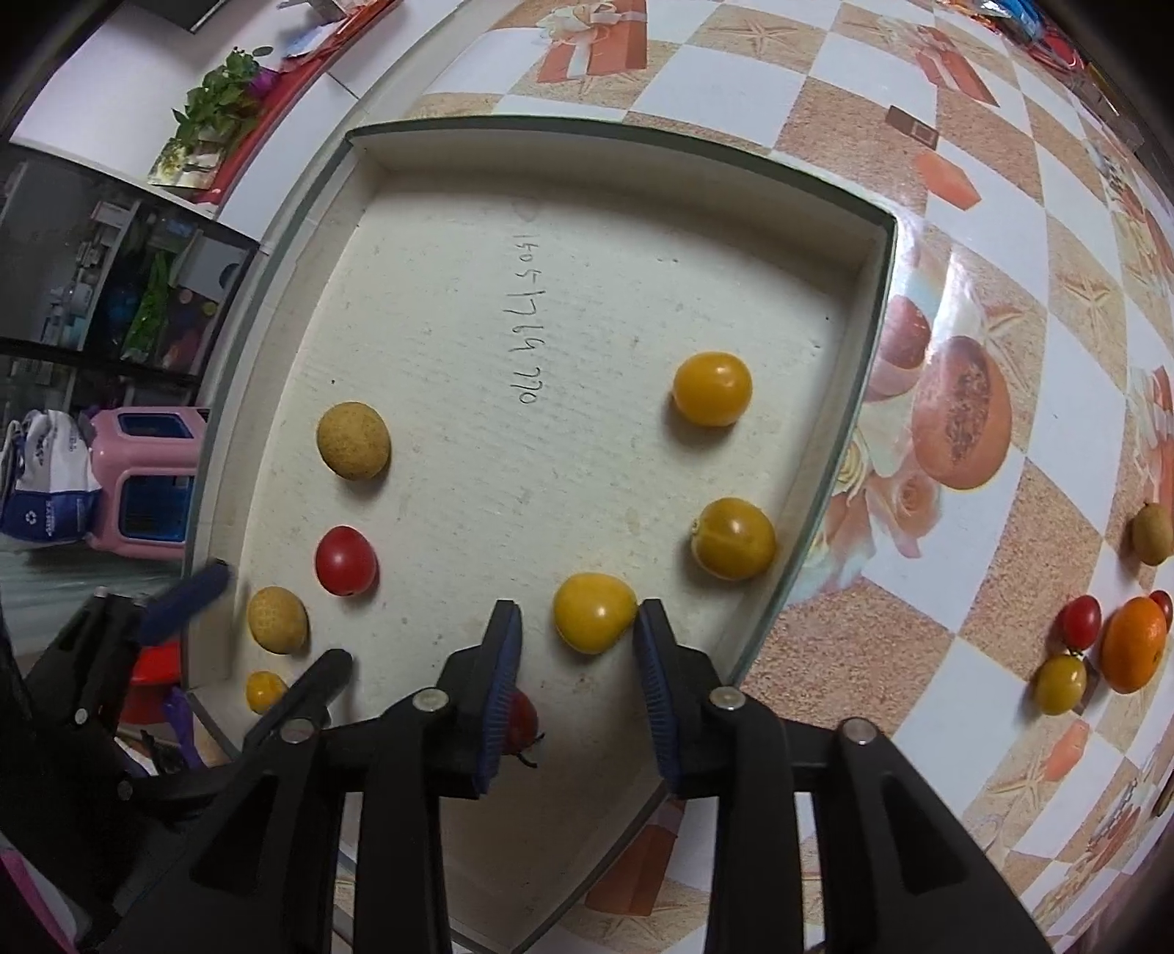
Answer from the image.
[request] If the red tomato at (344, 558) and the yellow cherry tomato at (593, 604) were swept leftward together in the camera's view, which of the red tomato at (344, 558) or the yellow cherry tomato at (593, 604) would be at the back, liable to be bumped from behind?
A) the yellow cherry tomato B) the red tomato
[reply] A)
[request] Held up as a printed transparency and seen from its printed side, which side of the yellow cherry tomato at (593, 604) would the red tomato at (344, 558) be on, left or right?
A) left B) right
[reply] A)
